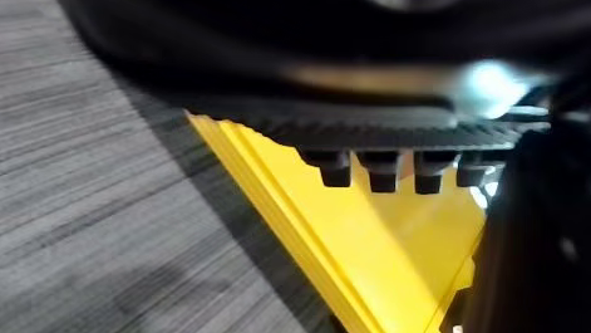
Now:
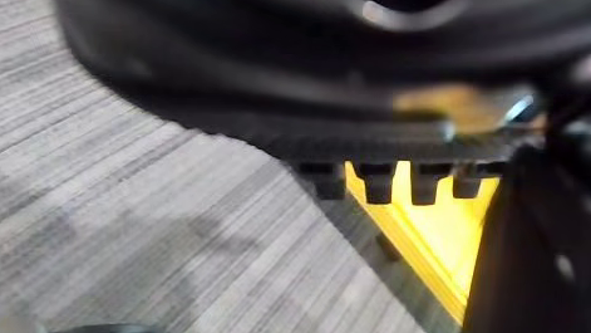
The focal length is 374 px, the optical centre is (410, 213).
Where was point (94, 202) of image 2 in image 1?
[8, 269]
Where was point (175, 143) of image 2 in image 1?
[112, 209]
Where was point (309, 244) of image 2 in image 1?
[252, 323]
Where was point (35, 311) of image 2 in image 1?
out of view
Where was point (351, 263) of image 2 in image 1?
out of view
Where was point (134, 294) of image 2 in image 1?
out of view
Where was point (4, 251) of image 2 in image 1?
out of view
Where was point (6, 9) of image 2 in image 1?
out of view
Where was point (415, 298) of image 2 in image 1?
out of view
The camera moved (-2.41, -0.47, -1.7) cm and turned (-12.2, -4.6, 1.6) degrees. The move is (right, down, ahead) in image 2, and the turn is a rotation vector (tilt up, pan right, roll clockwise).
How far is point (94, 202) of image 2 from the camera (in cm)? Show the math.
In image 1: (8, 269)
Lens distortion: too large to triangulate
Depth by eye ≈ 52.1 cm
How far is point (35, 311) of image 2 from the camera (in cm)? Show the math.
In image 1: out of view, so can't triangulate
Depth by eye ≈ 46.1 cm
